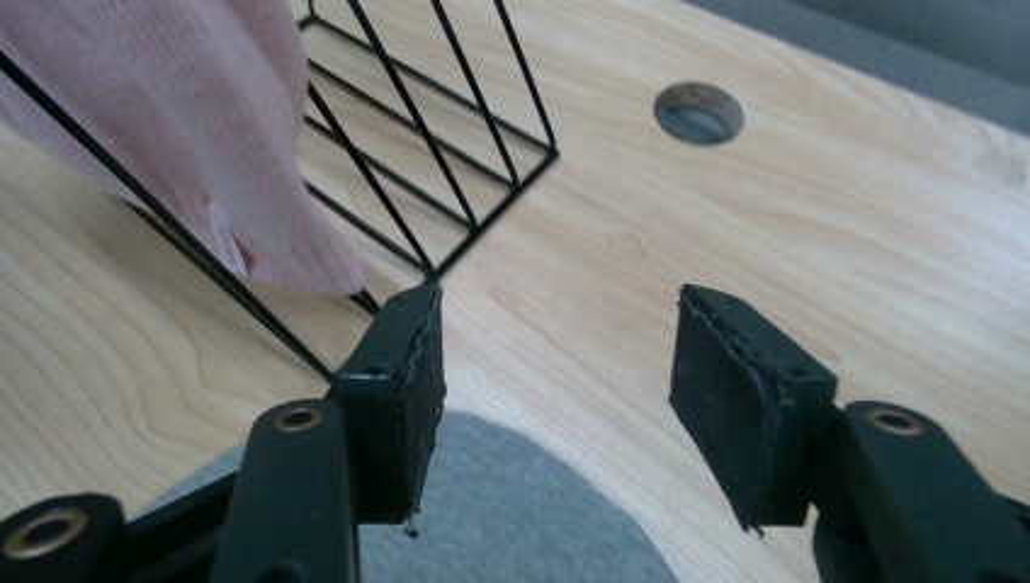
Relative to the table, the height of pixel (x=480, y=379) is 0 mm.
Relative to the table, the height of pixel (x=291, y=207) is 69 mm.
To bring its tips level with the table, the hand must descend 110 mm.
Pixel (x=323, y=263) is 44 mm above the table.
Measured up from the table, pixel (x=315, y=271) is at 41 mm.
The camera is 212 mm above the table.
